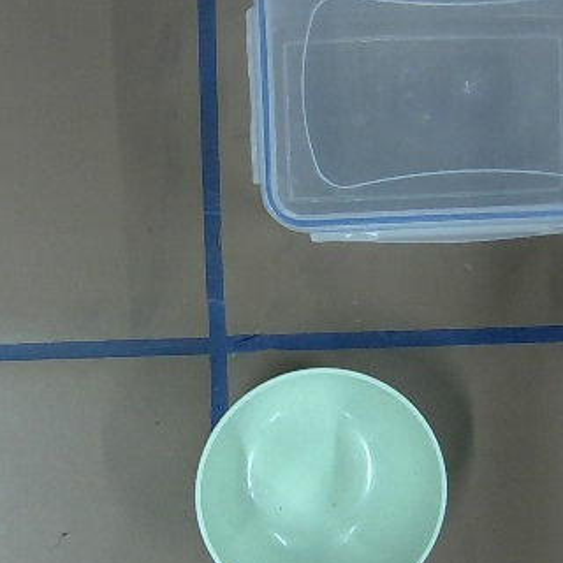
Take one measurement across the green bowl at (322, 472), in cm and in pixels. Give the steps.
Actual size ≈ 13.2 cm
Edge pixels: (196, 491), (446, 491)
Size in the image = 446 - 196 = 250 px
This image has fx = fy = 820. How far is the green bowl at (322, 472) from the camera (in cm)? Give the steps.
Distance from the camera = focal length * actual size / size in the image = 820 * 13.2 / 250 = 43.3 cm
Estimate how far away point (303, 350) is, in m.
0.480
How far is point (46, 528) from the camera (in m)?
0.480
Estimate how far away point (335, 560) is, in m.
0.467
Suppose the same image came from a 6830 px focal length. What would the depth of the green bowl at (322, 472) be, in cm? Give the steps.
Distance from the camera = focal length * actual size / size in the image = 6830 * 13.2 / 250 = 360.6 cm
